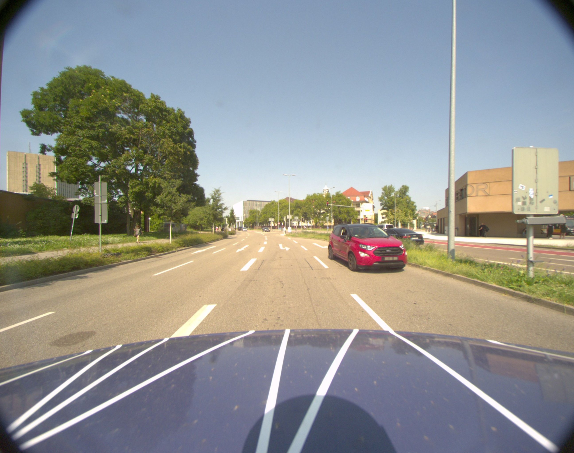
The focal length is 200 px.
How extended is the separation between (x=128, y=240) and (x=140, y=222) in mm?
11031

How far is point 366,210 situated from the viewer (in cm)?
3979

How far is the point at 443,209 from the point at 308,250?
115ft

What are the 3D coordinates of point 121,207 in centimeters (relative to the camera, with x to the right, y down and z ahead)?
(-1766, -226, 2132)

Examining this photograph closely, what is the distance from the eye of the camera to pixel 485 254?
11.2 meters

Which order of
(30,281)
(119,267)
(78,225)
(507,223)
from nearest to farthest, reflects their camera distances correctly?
(30,281)
(119,267)
(507,223)
(78,225)

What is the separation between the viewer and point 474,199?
22.5 meters

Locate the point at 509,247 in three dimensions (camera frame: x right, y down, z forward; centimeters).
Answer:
(1570, 136, 1433)

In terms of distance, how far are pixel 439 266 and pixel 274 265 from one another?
591cm

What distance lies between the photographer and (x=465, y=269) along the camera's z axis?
569cm

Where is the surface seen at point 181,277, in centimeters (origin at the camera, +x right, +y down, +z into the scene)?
(-378, 174, 714)

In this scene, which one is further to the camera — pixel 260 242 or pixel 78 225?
pixel 78 225

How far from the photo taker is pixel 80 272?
789 centimetres

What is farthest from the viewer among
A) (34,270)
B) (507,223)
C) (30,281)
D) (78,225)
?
(78,225)

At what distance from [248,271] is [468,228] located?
2903 centimetres

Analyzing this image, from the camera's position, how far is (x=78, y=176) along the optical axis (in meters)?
24.8

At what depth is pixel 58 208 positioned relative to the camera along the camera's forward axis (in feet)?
77.5

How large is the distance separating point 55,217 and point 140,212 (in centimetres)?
816

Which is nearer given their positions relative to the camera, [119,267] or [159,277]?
[159,277]

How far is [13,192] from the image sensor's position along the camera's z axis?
21.7m

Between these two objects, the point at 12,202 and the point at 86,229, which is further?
the point at 86,229

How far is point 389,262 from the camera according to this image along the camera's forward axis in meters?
6.29

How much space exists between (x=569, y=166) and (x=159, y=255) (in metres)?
36.2
